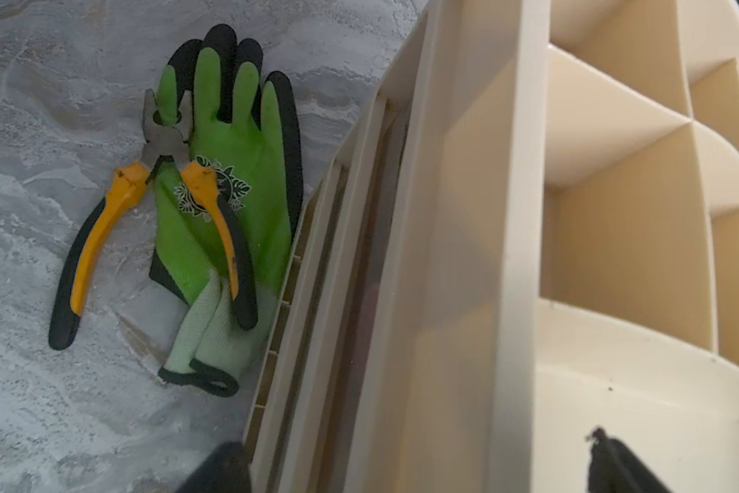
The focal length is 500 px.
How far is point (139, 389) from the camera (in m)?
0.292
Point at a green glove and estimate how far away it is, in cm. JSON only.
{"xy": [243, 112], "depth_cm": 35.8}
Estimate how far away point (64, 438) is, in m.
0.270
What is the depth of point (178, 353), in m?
0.292
